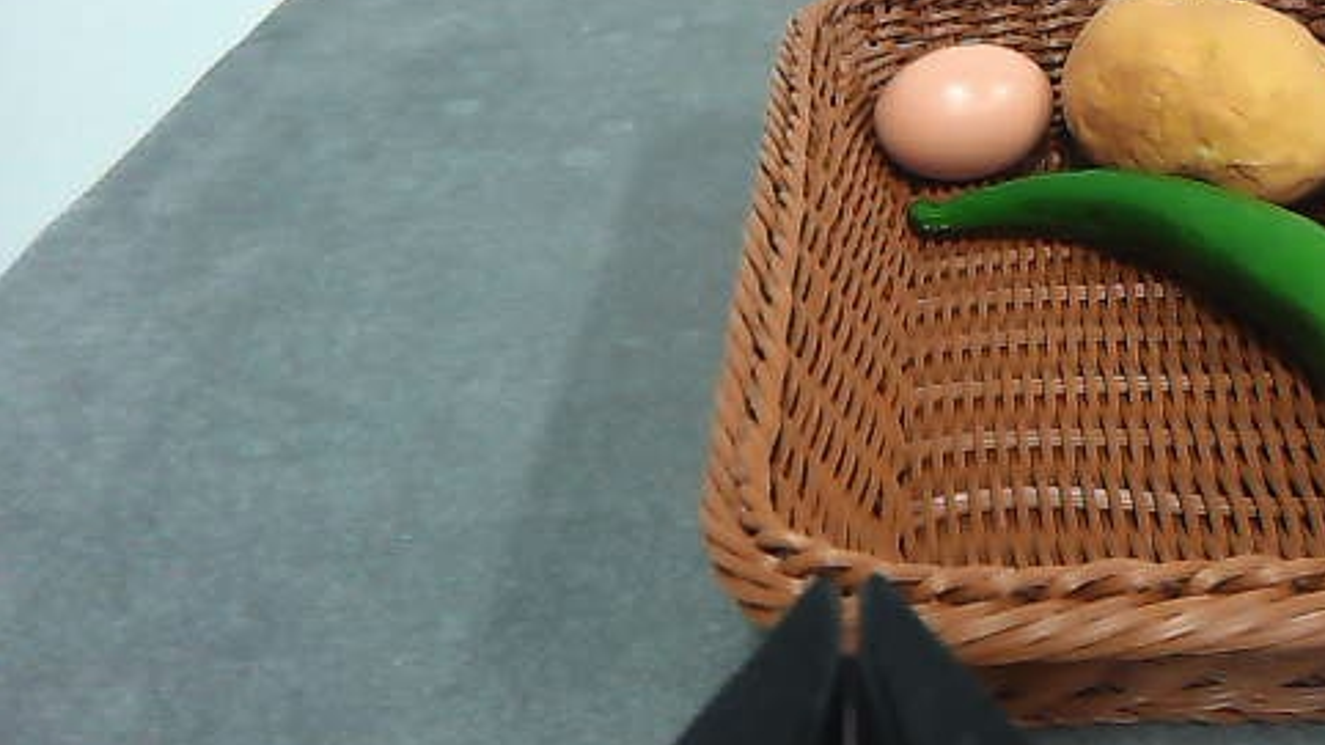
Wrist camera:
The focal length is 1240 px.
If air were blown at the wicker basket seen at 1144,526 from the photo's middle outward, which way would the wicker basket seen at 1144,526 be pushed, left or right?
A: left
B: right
B: right
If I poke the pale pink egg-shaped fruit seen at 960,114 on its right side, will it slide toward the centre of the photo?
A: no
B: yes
B: yes
